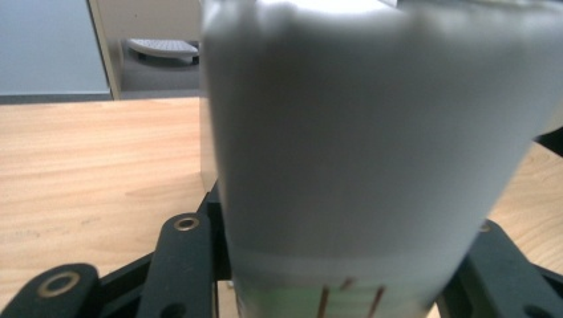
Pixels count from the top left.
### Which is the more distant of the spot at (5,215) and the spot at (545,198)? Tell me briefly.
Looks like the spot at (545,198).

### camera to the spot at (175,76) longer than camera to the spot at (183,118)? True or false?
True

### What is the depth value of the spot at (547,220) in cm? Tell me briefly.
Roughly 34.9cm.

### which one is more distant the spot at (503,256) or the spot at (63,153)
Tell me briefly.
Farther: the spot at (63,153)

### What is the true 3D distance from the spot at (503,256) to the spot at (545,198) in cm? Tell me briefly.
approx 44.5cm

